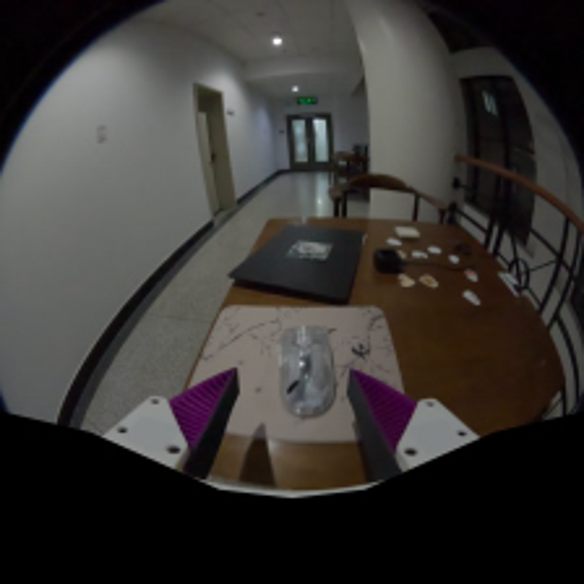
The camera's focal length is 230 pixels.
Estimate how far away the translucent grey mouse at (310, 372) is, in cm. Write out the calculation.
Physical size ~ 6.2 cm
Opposite edges: (280, 372), (335, 372)
Size in the image = 335 - 280 = 55 px
Distance from the camera = focal length * physical size / size in the image = 230 * 6.2 / 55 = 25.9 cm
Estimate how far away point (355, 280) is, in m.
0.422
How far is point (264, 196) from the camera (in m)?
4.264
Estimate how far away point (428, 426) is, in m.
0.074
